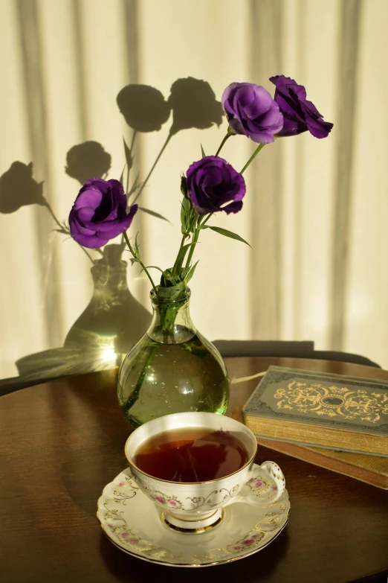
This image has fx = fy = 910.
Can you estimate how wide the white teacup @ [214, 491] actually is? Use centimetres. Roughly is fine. 9
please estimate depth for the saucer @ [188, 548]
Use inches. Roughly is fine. 26
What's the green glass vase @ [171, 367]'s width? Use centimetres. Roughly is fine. 9
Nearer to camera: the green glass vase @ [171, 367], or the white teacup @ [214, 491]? white teacup
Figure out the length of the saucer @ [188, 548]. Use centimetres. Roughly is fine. 13
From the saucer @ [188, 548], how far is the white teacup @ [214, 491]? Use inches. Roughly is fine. 2
